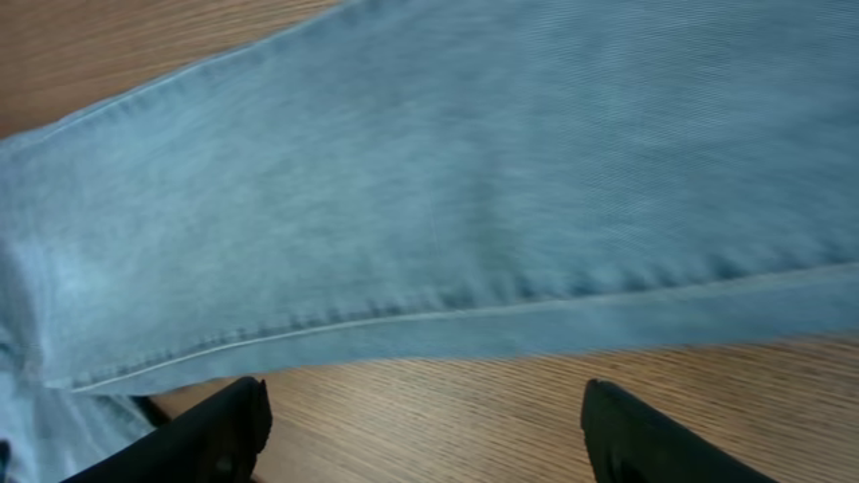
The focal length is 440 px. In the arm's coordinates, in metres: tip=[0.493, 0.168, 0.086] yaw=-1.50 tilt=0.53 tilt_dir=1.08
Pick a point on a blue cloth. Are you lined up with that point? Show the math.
Blue cloth: at (446, 179)
Going straight down, the gripper lands at: (530, 293)
Offset right in the picture ≈ -0.039 m
Offset up in the picture ≈ 0.047 m
Picture right, in the arm's axes = (cos(yaw), sin(yaw)) = (cos(-1.50), sin(-1.50)) = (0.071, -0.997)
Picture up, in the arm's axes = (-sin(yaw), cos(yaw)) = (0.997, 0.071)
Move = offset right · picture right + offset up · picture up = -0.039 · (0.071, -0.997) + 0.047 · (0.997, 0.071) = (0.044, 0.042) m
New position = tip + move = (0.493, 0.168) + (0.044, 0.042) = (0.537, 0.210) m
Length of the move = √(0.044² + 0.042²) = 0.061 m
Lined up (within 0.02 m)? 0.061 ≥ 0.02, so no
